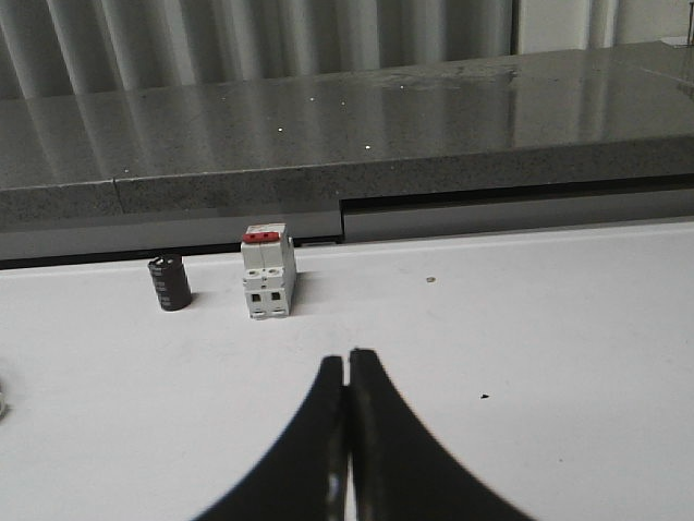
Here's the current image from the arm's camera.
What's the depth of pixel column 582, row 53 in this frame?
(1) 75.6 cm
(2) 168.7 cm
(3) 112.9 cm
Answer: (3)
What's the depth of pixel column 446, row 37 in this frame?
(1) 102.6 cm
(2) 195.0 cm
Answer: (1)
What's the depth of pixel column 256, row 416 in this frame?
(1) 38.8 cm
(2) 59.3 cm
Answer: (1)
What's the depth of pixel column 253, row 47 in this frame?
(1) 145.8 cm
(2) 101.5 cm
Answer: (2)
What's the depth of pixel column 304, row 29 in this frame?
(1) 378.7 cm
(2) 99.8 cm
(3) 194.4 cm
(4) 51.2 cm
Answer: (2)
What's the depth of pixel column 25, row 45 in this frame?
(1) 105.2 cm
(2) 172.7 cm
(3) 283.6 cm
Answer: (1)
